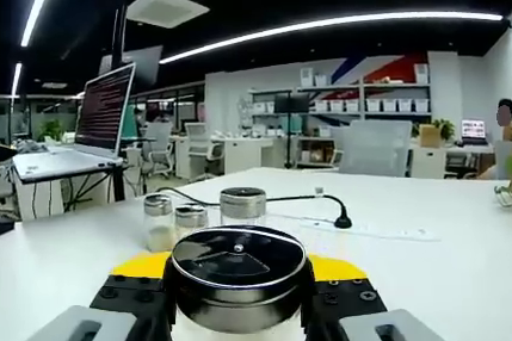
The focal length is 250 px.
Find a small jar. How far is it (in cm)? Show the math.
Position in the image: (244, 203)
Edges: (220, 206), (265, 206)
Size in pixels = 265 - 220 = 45 px
Physical size ≈ 5.2 cm
Distance = focal length * physical size / size in pixels = 250 * 5.2 / 45 = 28.9 cm
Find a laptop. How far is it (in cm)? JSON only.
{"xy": [108, 118], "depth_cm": 61.0}
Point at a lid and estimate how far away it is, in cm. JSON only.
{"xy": [155, 203], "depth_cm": 36.5}
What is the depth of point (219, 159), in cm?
395.8
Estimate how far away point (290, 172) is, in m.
1.120
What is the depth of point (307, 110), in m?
3.948
